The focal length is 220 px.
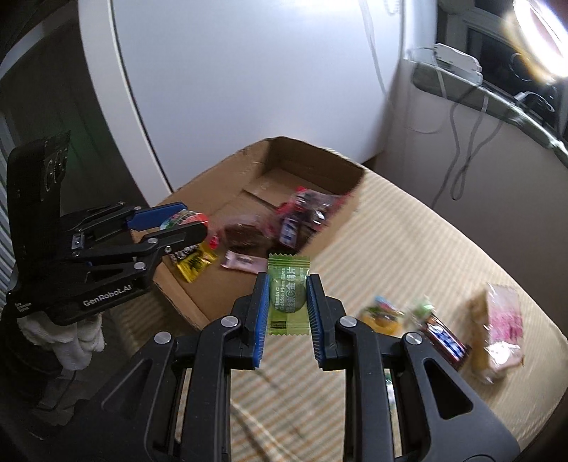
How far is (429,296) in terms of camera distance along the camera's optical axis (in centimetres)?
20.3

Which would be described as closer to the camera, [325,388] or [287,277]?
[287,277]

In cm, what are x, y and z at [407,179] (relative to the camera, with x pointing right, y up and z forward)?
(39.2, 14.8, 61.3)

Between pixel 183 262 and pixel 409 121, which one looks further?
pixel 409 121

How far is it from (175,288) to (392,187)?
1.103 ft

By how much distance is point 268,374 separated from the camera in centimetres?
16.8

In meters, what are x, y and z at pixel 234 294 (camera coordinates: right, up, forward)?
(-0.053, -0.073, 0.220)

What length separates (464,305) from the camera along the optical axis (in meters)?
0.185

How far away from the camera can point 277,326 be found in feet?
0.370

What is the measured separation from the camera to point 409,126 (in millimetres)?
515

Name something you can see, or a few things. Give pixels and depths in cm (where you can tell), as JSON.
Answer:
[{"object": "dark chocolate bar", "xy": [444, 341], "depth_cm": 15.0}, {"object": "bagged bread slice", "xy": [501, 331]}, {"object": "yellow jelly cup", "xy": [380, 320], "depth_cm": 18.2}, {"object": "green plum candy", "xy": [288, 295], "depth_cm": 11.8}, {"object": "pale pink sachet", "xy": [241, 262], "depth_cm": 24.1}, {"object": "striped tablecloth", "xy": [408, 235], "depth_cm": 26.0}]

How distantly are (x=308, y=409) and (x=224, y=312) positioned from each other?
0.128m

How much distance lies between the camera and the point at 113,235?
0.492 feet

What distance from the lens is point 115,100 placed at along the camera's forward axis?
0.520 feet

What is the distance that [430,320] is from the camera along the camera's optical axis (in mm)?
171

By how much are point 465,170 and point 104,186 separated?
78.9 centimetres

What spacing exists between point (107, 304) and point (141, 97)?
8.90 inches

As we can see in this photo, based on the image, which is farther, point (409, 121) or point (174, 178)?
point (409, 121)
